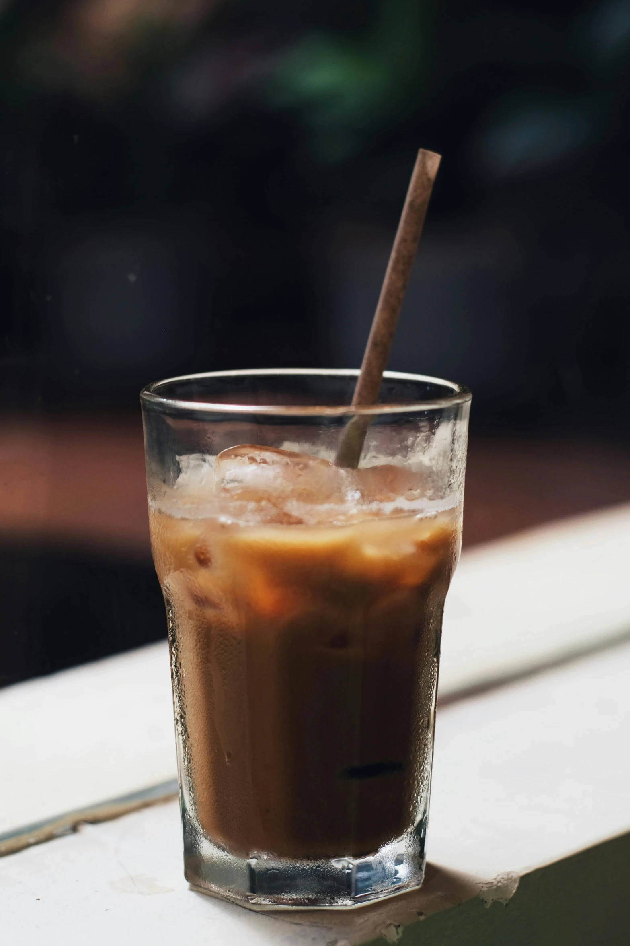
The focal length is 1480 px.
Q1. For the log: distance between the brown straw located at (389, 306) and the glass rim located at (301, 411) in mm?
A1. 46 mm

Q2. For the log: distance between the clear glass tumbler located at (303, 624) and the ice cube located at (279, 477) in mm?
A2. 37 mm

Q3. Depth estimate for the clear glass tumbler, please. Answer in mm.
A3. 368 mm

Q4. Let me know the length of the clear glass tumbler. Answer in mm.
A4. 136 mm

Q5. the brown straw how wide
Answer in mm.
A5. 6 mm

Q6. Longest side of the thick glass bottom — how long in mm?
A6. 62 mm

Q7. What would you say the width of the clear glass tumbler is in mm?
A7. 68 mm

